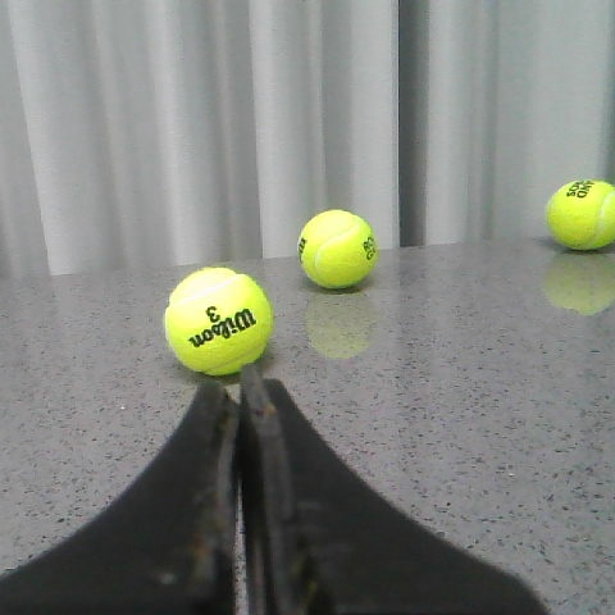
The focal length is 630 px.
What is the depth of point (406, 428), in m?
0.323
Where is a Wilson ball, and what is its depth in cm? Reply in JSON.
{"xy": [219, 322], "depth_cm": 37.0}
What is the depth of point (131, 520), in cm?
6.8
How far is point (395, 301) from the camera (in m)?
0.508
